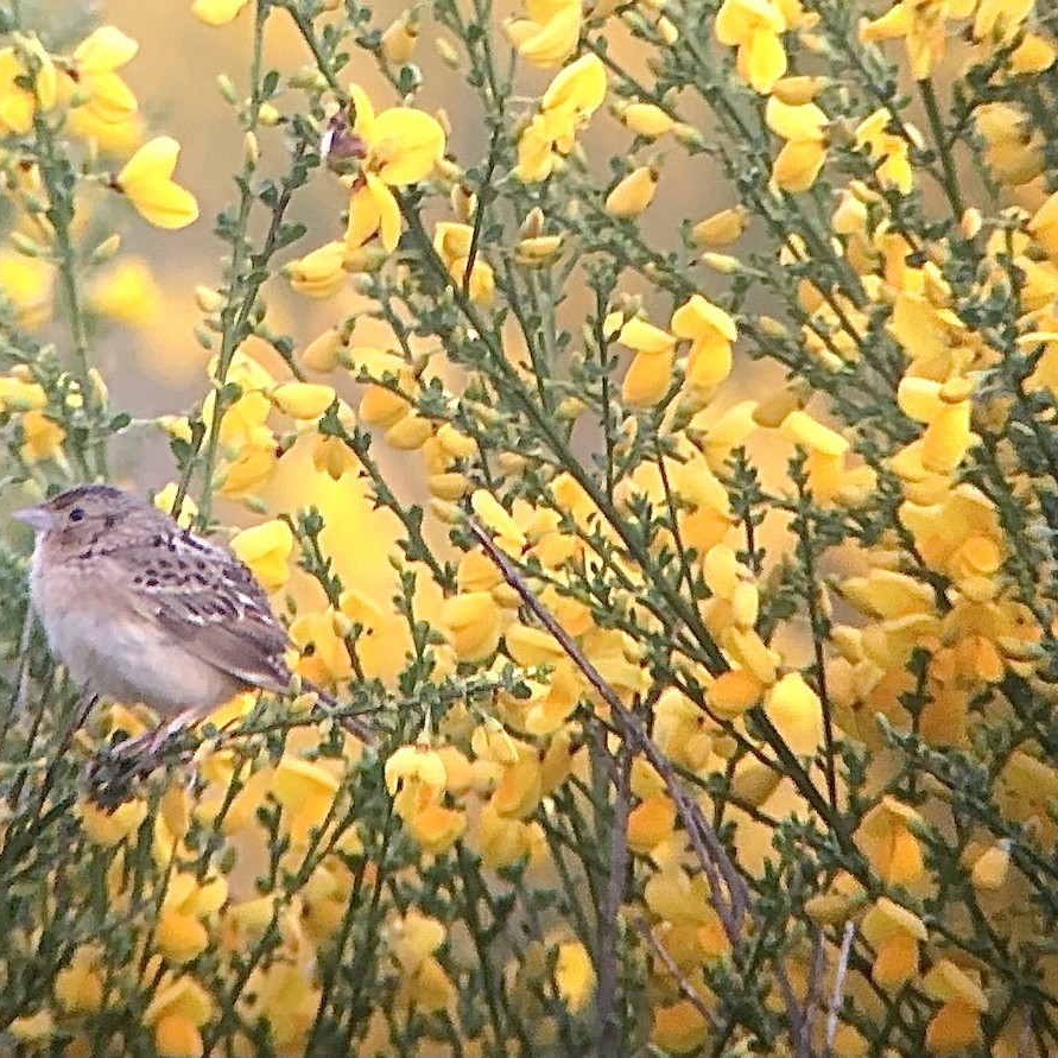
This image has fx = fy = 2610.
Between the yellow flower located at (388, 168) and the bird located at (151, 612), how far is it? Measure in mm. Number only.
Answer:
150
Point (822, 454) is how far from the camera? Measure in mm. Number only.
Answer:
635
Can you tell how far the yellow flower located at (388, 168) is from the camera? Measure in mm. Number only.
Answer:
619
